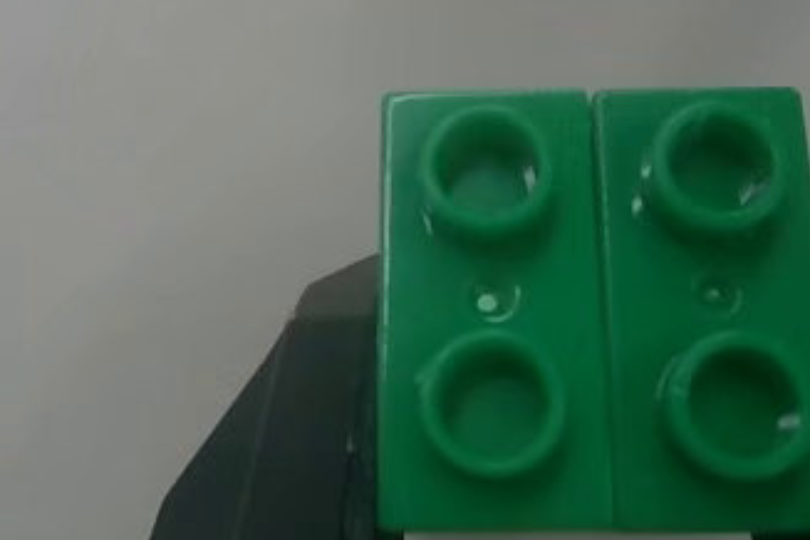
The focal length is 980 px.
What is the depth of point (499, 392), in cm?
7.1
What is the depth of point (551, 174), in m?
0.073
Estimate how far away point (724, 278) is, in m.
0.073
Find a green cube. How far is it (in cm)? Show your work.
Location: (494, 442)
Opposite edges: (488, 96), (496, 529)
Span in the image = √((496 - 488)² + (529 - 96)²) = 433 px
Real span ≈ 3.2 cm
Depth = focal length · real span / span in the image = 980 · 3.2 / 433 = 7.2 cm
